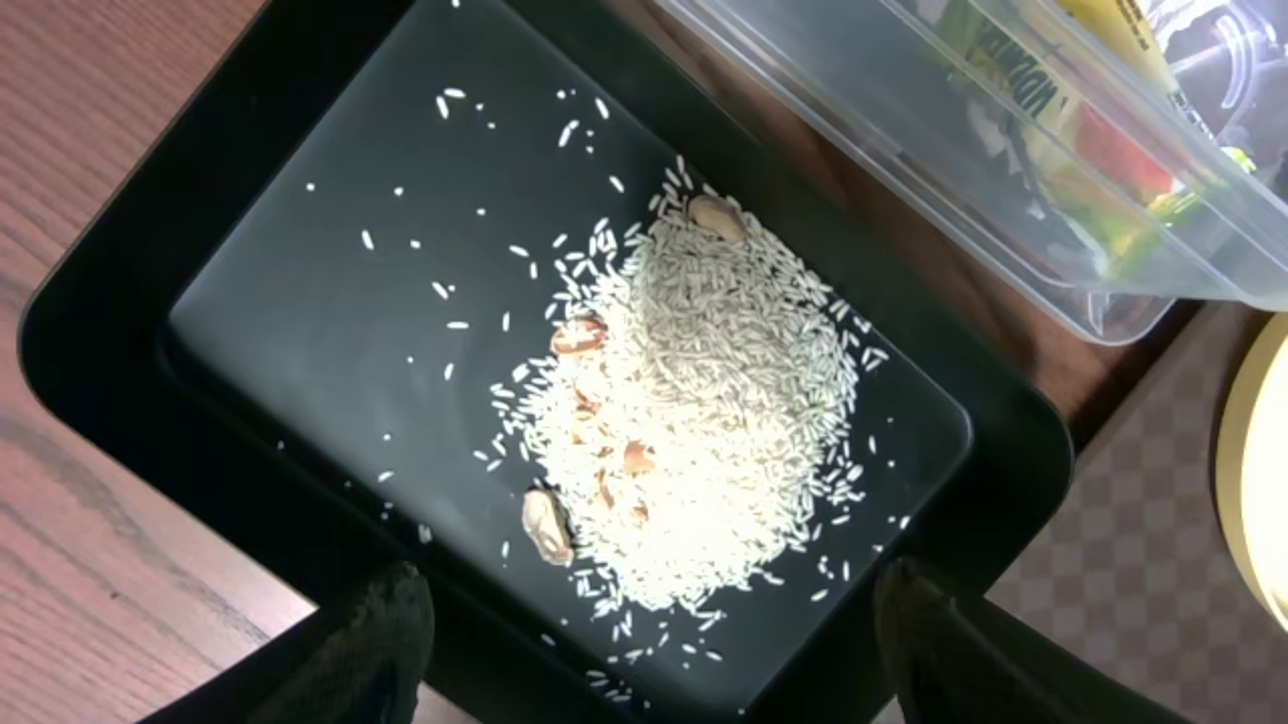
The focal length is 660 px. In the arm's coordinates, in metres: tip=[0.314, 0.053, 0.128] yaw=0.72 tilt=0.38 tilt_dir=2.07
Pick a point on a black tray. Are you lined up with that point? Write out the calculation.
Black tray: at (234, 369)
Going straight down, the gripper lands at: (612, 430)
Offset right in the picture ~ -0.128 m
Offset up in the picture ~ 0.021 m
Picture right, in the arm's axes = (cos(yaw), sin(yaw)) = (cos(0.72), sin(0.72)) = (0.752, 0.659)
Picture up, in the arm's axes = (-sin(yaw), cos(yaw)) = (-0.659, 0.752)
Move = offset right * picture right + offset up * picture up = -0.128 * (0.752, 0.659) + 0.021 * (-0.659, 0.752) = (-0.110, -0.069) m
Goal = tip + move = (0.314, 0.053) + (-0.110, -0.069) = (0.204, -0.016) m
Distance to move = sqrt((-0.110)**2 + (-0.069)**2) = 0.130 m
Lined up (within 0.02 m)? 0.130 >= 0.02, so no
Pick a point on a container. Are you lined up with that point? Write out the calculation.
Container: at (1097, 192)
Going straight down, the gripper lands at: (612, 430)
Offset right in the picture ~ 0.136 m
Offset up in the picture ~ 0.076 m
Picture right, in the arm's axes = (cos(yaw), sin(yaw)) = (cos(0.72), sin(0.72)) = (0.752, 0.659)
Picture up, in the arm's axes = (-sin(yaw), cos(yaw)) = (-0.659, 0.752)
Move = offset right * picture right + offset up * picture up = 0.136 * (0.752, 0.659) + 0.076 * (-0.659, 0.752) = (0.052, 0.147) m
Goal = tip + move = (0.314, 0.053) + (0.052, 0.147) = (0.366, 0.200) m
Distance to move = sqrt(0.052**2 + 0.147**2) = 0.156 m
Lined up (within 0.02 m)? 0.156 >= 0.02, so no
